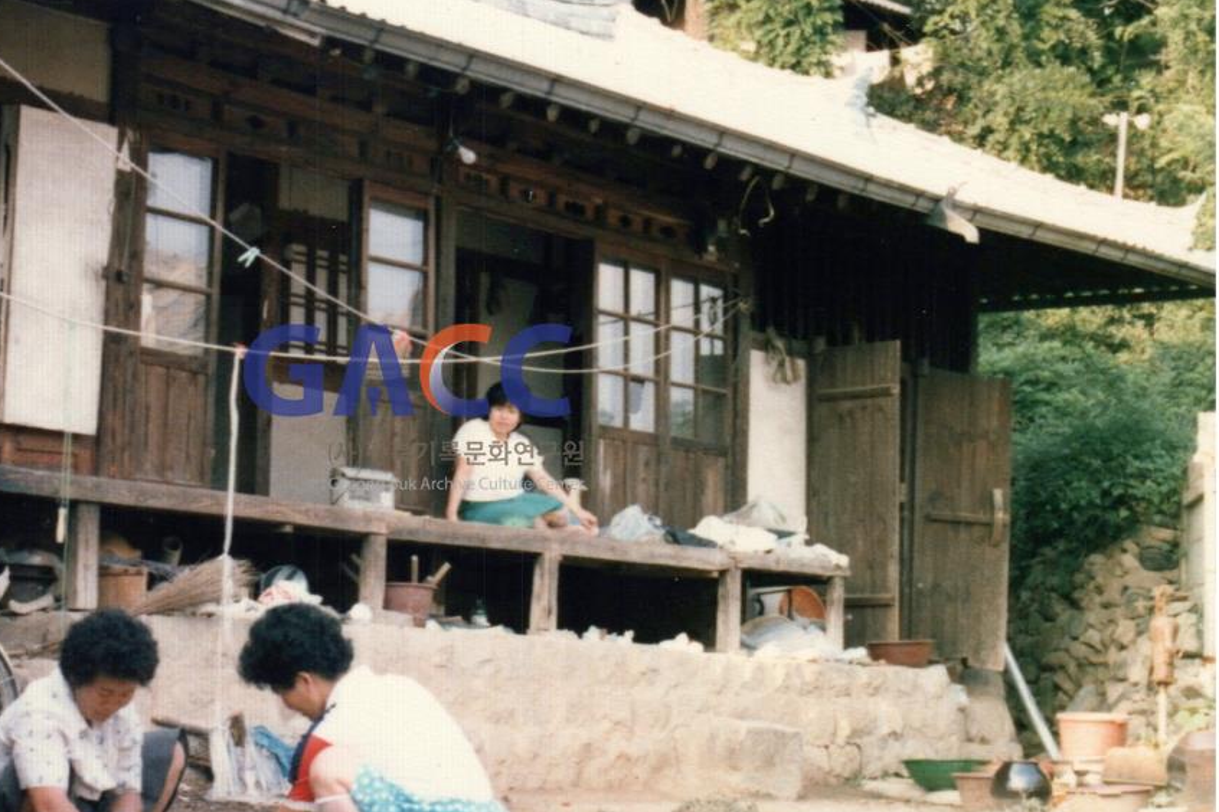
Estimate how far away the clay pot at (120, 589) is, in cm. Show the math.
Edge pixels: (98, 589), (148, 589)
True span: about 23.8 cm
Apparent span = 148 - 98 = 50 px
Focal length: about 1860 px
Depth = focal length * true span / apparent span = 1860 * 23.8 / 50 = 885.4 cm
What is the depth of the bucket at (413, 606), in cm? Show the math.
Edge pixels: (383, 603), (435, 603)
True span: about 27.7 cm
Apparent span = 435 - 383 = 52 px
Depth = focal length * true span / apparent span = 1860 * 27.7 / 52 = 990.8 cm
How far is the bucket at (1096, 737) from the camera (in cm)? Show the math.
Edge pixels: (1057, 736), (1126, 736)
True span: about 34.8 cm
Apparent span = 1126 - 1057 = 69 px
Depth = focal length * true span / apparent span = 1860 * 34.8 / 69 = 938.1 cm
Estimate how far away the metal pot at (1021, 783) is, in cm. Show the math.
Edge pixels: (991, 783), (1051, 783)
True span: about 29.2 cm
Apparent span = 1051 - 991 = 60 px
Depth = focal length * true span / apparent span = 1860 * 29.2 / 60 = 905.2 cm
